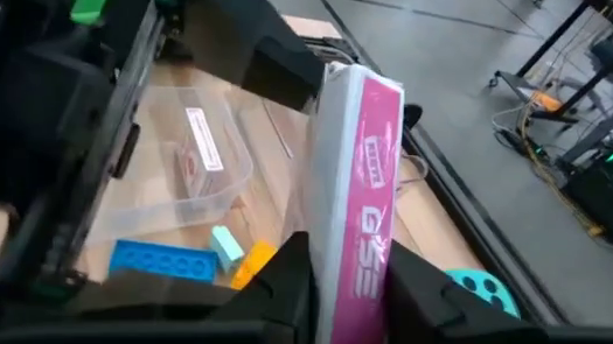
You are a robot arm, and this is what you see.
which is nearer, pixel (x=385, y=28) or the playing-card box at pixel (x=359, y=224)
The playing-card box at pixel (x=359, y=224).
Say the depth of pixel (x=601, y=307).
200.2 cm.
checking depth order, pixel (x=118, y=307) or pixel (x=432, y=254) nearer the camera?
Pixel (x=118, y=307).
how far away is the playing-card box at pixel (x=359, y=224) from pixel (x=312, y=205)
1.2 cm.
dist pixel (x=432, y=254) to pixel (x=86, y=11)?
54.4 cm.
Could you check if pixel (x=51, y=107) is closer to the camera than 5 cm? Yes or no?
No.
Distance of pixel (x=86, y=11) from the lens?
46.0 cm.
distance camera pixel (x=312, y=205)
9.0 cm.
